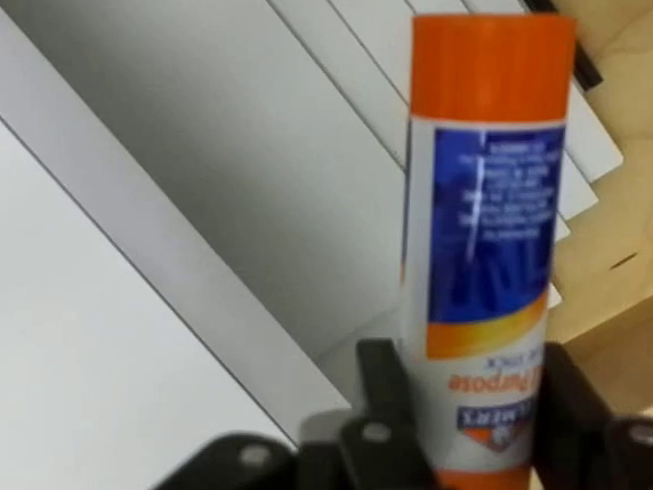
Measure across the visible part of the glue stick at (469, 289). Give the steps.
Physical size ≈ 2.5 cm
Opposite edges: (401, 287), (549, 293)
Size in pixels = √((549 − 401)² + (293 − 287)²) = 148 px
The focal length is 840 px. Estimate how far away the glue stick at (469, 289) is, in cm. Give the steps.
Depth = focal length × physical size / size in pixels = 840 × 2.5 / 148 = 14.2 cm
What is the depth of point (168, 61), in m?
0.34
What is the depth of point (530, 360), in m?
0.14
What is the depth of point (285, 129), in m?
0.35
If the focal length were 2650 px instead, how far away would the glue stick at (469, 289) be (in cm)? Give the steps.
Depth = focal length × physical size / size in pixels = 2650 × 2.5 / 148 = 44.8 cm
